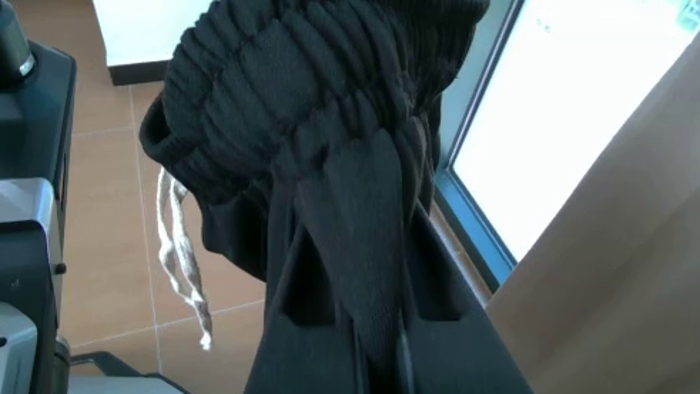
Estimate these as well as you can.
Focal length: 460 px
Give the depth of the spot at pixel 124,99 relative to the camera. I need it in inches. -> Approx. 64.6 in.
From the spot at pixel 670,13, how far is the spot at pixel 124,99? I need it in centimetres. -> Approx. 161.1 cm.
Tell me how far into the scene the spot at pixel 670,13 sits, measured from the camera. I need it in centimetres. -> Approx. 79.2 cm.
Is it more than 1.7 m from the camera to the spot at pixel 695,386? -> No.
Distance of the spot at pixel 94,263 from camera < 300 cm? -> Yes.
